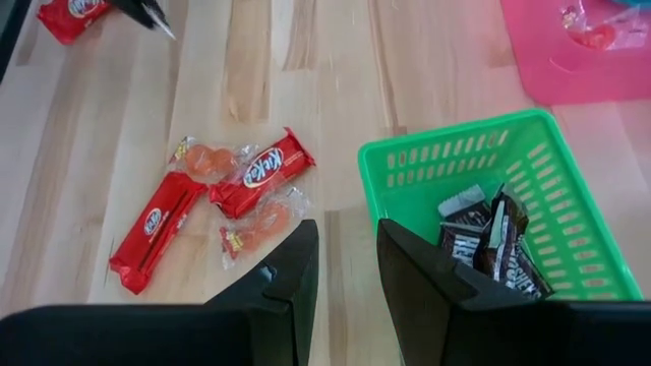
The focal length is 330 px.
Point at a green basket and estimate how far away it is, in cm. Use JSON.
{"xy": [510, 148], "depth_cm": 21.1}
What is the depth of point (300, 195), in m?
0.245
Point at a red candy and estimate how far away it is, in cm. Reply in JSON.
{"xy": [283, 161], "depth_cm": 24.5}
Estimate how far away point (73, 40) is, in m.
0.331
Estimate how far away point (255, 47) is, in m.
0.303
